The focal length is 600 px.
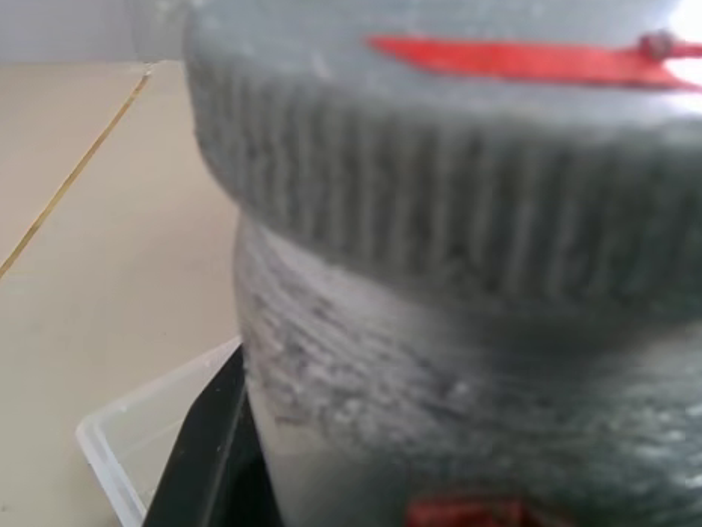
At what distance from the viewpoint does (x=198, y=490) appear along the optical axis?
6.4cm

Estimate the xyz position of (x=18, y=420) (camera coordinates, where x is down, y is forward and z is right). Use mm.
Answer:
(68, 270, -144)

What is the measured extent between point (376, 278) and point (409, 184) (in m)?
0.01

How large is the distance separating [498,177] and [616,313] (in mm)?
16

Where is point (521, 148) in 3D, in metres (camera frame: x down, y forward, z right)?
(-0.009, 0.043, 0.013)

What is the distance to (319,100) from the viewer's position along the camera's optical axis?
47mm

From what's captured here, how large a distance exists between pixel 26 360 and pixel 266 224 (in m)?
0.29

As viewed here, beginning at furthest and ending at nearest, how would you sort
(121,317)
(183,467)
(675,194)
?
(121,317) > (183,467) > (675,194)

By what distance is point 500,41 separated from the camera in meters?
0.05

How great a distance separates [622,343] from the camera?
50mm

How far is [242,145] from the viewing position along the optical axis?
0.05 m

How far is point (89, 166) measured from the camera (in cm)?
45.3

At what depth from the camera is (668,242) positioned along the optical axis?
4.4 centimetres

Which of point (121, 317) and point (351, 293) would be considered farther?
point (121, 317)

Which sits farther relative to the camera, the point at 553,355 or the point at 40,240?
the point at 40,240

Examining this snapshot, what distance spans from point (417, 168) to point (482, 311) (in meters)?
0.01

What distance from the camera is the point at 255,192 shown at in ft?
0.18

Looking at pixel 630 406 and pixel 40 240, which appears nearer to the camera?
pixel 630 406

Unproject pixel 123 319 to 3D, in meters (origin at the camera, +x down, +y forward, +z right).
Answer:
(0.029, 0.319, -0.118)

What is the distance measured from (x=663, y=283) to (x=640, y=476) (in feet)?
0.07

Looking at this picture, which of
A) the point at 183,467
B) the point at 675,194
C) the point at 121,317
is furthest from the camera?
the point at 121,317

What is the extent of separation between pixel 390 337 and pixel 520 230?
0.02 m

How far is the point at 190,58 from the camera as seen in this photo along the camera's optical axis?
2.20 inches
